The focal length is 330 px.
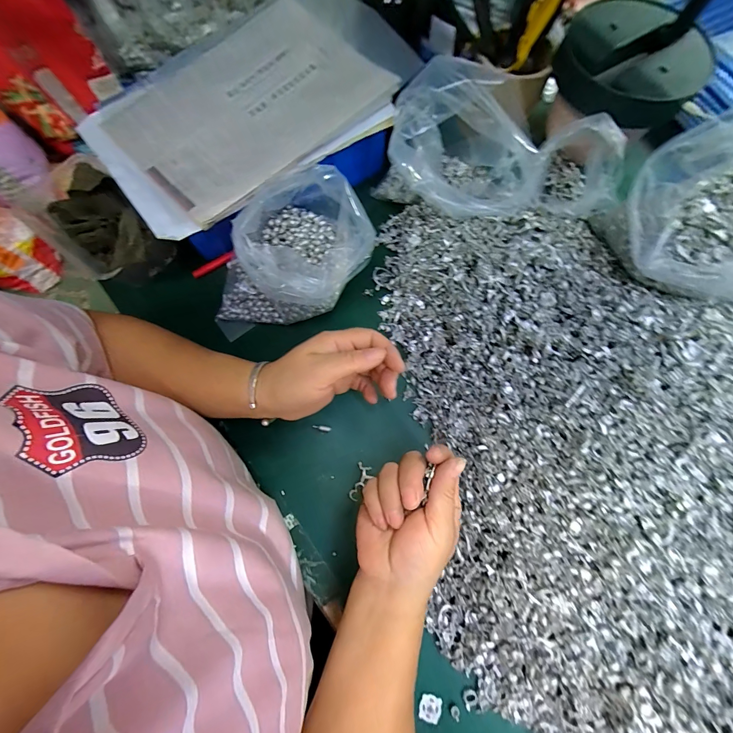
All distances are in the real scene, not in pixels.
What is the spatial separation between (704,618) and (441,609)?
0.19 meters

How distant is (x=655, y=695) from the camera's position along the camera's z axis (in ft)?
0.75

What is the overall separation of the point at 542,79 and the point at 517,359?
35.5 cm

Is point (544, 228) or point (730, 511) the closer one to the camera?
point (730, 511)

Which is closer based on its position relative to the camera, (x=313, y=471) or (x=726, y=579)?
(x=726, y=579)

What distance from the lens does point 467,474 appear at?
328 millimetres

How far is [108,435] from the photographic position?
195 mm

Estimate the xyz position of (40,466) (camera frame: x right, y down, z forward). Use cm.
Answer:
(-16.2, 5.0, 16.4)

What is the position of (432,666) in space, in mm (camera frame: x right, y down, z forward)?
(60, 272, 300)

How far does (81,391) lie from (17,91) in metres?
1.81

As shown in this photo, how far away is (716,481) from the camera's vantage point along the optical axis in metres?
0.25

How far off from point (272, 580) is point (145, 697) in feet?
0.32

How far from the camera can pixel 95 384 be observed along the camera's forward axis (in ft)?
0.70

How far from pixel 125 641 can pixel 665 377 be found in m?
0.40

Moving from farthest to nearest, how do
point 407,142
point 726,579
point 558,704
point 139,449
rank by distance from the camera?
1. point 407,142
2. point 558,704
3. point 726,579
4. point 139,449

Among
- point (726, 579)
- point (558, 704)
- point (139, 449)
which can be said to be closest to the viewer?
point (139, 449)

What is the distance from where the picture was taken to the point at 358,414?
0.37 metres

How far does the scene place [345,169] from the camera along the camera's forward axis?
41.1cm

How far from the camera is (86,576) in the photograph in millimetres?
143

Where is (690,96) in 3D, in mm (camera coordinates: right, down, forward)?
(346, -289, 353)

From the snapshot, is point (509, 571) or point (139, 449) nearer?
point (139, 449)

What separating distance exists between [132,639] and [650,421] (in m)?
0.37

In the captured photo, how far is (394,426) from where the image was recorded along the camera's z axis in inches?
14.37
